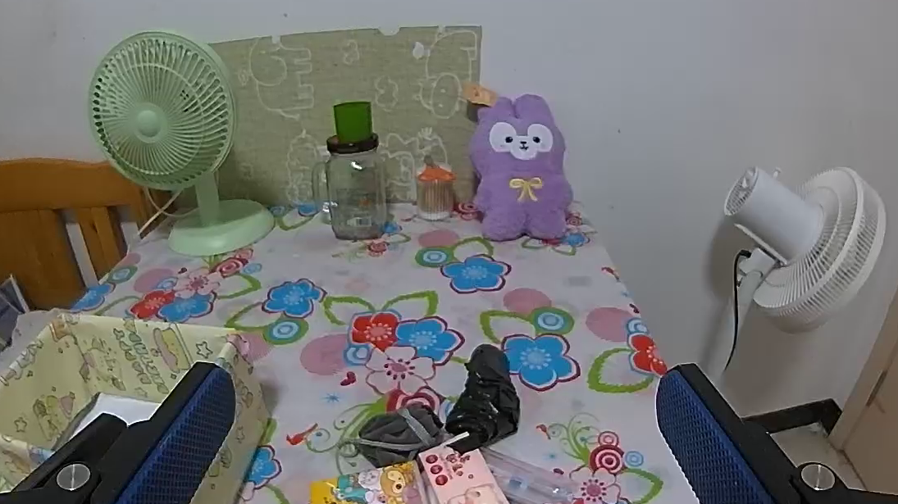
If the purple plush toy were stacked directly on top of the green desk fan, which way would the purple plush toy have to shift sideways in the image: right or left?
left
If the green lid tows the green desk fan behind it, which way is the pair heading in the image, left or right?
right
Switching this landscape shot to portrait by rotating it 90 degrees to the left, is the green lid below or above the purple plush toy?
below
